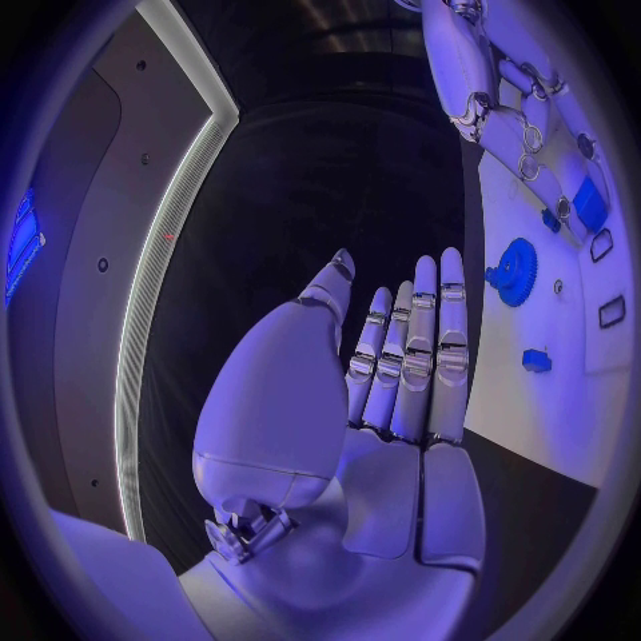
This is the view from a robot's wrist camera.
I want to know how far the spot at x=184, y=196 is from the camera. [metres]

Roughly 0.975 metres from the viewpoint.

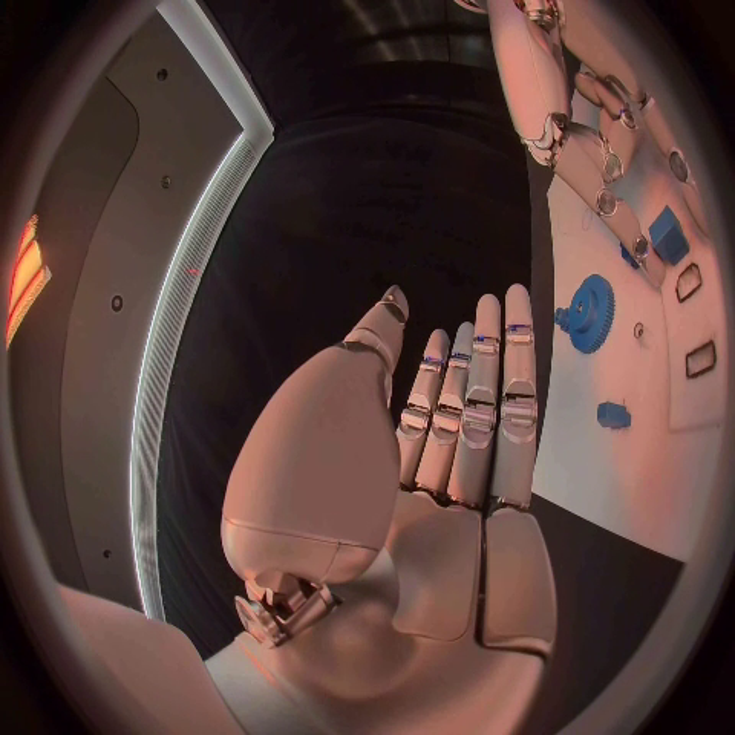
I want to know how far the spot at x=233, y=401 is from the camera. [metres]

Roughly 0.803 metres from the viewpoint.

